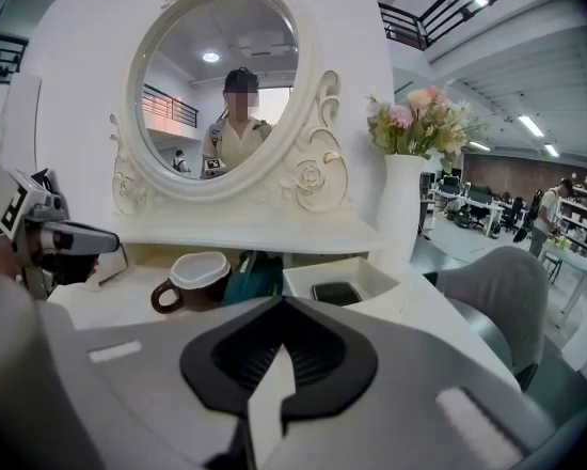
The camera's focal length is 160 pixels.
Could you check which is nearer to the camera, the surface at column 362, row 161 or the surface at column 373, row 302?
The surface at column 373, row 302 is closest.
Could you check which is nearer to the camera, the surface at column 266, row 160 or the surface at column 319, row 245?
The surface at column 319, row 245 is closest.
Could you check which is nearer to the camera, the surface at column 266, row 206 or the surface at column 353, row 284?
The surface at column 353, row 284 is closest.
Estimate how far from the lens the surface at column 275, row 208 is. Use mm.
353 millimetres.
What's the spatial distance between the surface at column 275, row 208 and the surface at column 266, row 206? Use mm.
approx 22 millimetres
